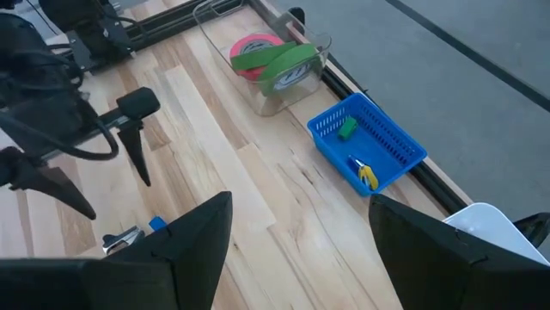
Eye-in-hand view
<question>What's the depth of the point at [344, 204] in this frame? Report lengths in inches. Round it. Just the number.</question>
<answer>17</answer>
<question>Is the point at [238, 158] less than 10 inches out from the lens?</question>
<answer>No</answer>
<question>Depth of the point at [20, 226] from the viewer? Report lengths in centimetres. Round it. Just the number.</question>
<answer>46</answer>
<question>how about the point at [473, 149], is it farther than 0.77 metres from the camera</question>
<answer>Yes</answer>
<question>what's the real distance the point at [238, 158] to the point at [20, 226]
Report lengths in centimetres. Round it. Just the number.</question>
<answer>38</answer>
